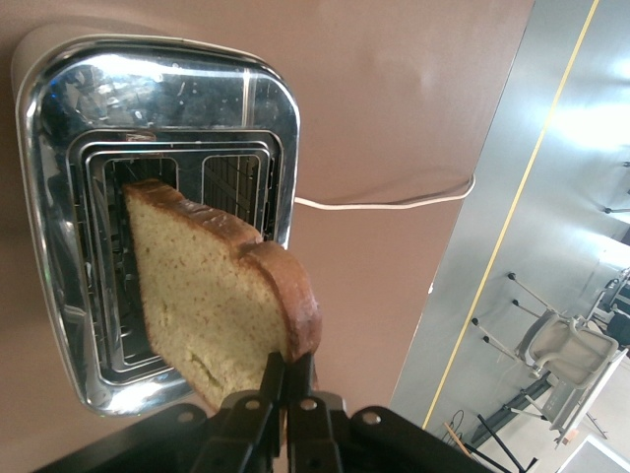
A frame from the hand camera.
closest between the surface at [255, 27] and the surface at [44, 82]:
The surface at [44, 82].
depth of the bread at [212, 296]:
17.4 centimetres.
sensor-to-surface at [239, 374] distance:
17.6 centimetres.
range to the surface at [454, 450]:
9.6 centimetres.
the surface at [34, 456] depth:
44.9 centimetres.
